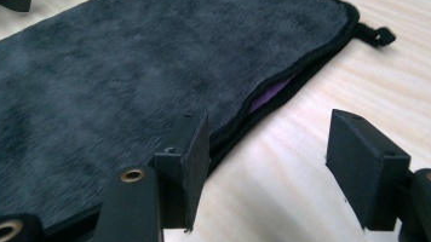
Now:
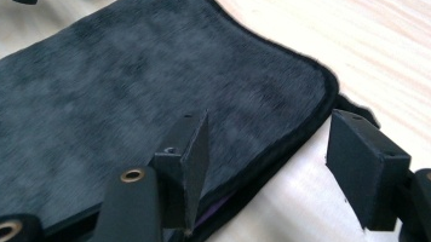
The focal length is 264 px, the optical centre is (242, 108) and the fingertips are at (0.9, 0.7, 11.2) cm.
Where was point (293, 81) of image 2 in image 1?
[321, 12]
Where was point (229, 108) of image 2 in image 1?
[271, 31]
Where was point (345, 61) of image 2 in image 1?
[362, 2]
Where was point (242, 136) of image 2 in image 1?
[284, 49]
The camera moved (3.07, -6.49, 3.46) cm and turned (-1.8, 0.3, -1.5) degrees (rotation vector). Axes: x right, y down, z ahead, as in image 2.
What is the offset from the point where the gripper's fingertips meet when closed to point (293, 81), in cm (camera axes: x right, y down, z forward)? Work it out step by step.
Same point in image 1: (321, 12)
Lens distortion: small
Corrected for the turn = (321, 12) rotated by (1.8, -0.3, 1.5) degrees = (323, 5)
Parallax in y = 5 - 81 = -76 px
Pixels from centre = 5 - 108 = -103 px
Depth = (focal length · move down - pixels from centre · move ahead) / parallax = (264 · (-6.49) - (-103) · 3.46) / (-76) = (-1713.36 - (-356.38)) / (-76) = -1356.98 / (-76) = 17.9 cm
Right of the camera = (x - centre x) · depth / focal length = (293 - 242) · 17.9 / 264 = 3.5 cm
Down from the camera = (y - centre y) · depth / focal length = (81 - 108) · 17.9 / 264 = -1.8 cm
Offset = (right, down, depth) - fingertips = (3.5, -1.8, 17.9) - (0.9, 0.7, 11.2) = (2.6, -2.5, 6.7) cm
Would closing now pinch that exact spot? no
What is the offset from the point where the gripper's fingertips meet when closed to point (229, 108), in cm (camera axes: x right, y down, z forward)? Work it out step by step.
Same point in image 1: (271, 31)
Lens distortion: small
Corrected for the turn = (271, 31) rotated by (1.8, -0.3, 1.5) degrees = (272, 23)
Parallax in y = 23 - 108 = -85 px
Pixels from centre = 23 - 108 = -85 px
Depth = (focal length · move down - pixels from centre · move ahead) / parallax = (264 · (-6.49) - (-85) · 3.46) / (-85) = (-1713.36 - (-294.1)) / (-85) = -1419.26 / (-85) = 16.7 cm
Right of the camera = (x - centre x) · depth / focal length = (229 - 242) · 16.7 / 264 = -0.8 cm
Down from the camera = (y - centre y) · depth / focal length = (108 - 108) · 16.7 / 264 = 0.0 cm
Offset = (right, down, depth) - fingertips = (-0.8, 0.0, 16.7) - (0.9, 0.7, 11.2) = (-1.7, -0.7, 5.5) cm
Would closing now pinch that exact spot? no
